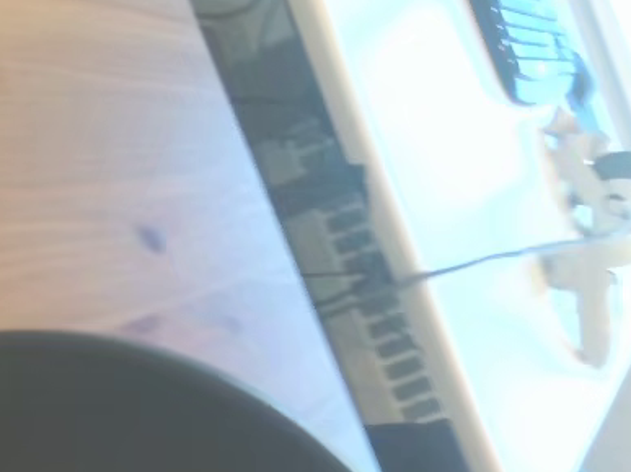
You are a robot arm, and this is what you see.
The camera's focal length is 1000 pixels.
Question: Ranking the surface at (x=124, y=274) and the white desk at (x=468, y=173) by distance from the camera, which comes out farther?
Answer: white desk at (x=468, y=173)

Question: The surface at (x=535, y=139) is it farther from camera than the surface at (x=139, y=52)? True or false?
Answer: true

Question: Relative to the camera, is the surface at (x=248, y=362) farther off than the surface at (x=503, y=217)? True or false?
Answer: false

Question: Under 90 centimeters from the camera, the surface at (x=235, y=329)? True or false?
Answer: true

